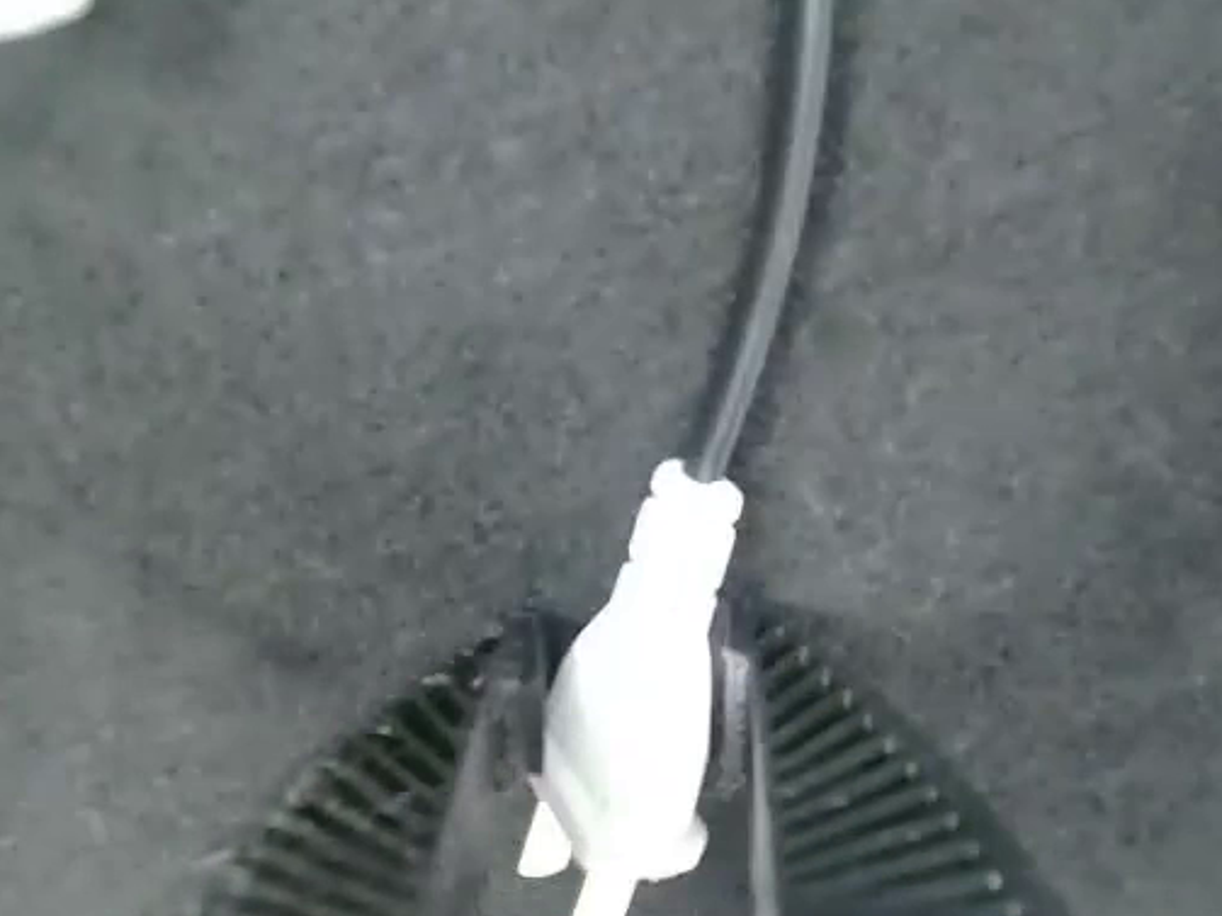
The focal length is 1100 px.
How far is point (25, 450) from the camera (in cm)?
11.3
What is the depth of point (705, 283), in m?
0.10
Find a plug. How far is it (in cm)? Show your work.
Position in the image: (637, 720)
Opposite edges: (548, 699), (710, 721)
Size in the image = sqrt((710 - 548)^2 + (721 - 699)^2) = 163 px
Real size: about 1.8 cm
Depth = focal length * real size / size in the image = 1100 * 1.8 / 163 = 12.1 cm
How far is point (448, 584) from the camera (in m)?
0.12
